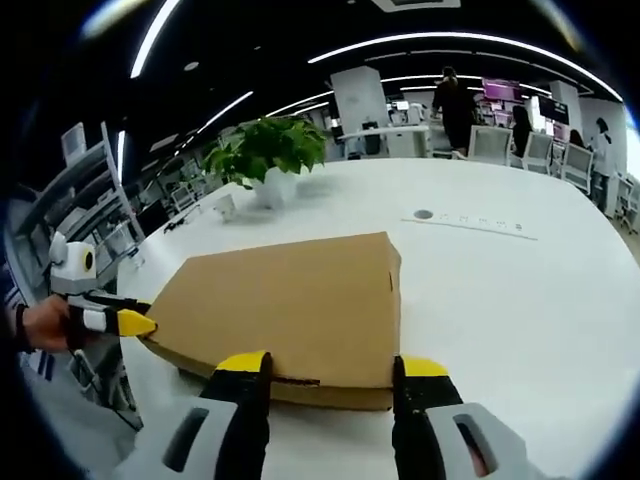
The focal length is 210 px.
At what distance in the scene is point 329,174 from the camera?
2.843ft

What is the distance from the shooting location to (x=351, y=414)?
5.97 inches

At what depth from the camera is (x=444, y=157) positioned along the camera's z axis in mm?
2336

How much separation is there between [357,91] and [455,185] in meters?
5.381

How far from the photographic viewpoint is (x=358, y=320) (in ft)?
0.403

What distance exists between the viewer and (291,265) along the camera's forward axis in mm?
182

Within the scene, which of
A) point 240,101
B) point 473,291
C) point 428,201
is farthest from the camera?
point 240,101

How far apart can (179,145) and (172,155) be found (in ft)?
1.136

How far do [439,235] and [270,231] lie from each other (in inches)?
15.01

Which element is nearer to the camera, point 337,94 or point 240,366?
point 240,366

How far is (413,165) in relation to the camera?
2.444 ft

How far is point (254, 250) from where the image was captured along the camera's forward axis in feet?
0.721

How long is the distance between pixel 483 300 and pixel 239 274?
10.97 inches

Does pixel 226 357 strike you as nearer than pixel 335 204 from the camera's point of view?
Yes

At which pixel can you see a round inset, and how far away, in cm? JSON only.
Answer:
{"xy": [425, 214], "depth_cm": 40.5}

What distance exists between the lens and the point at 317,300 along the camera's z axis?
143 millimetres

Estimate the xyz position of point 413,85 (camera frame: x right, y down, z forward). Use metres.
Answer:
(2.380, -4.890, 4.181)

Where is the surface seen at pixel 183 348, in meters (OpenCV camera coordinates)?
(-0.123, 0.077, 0.136)
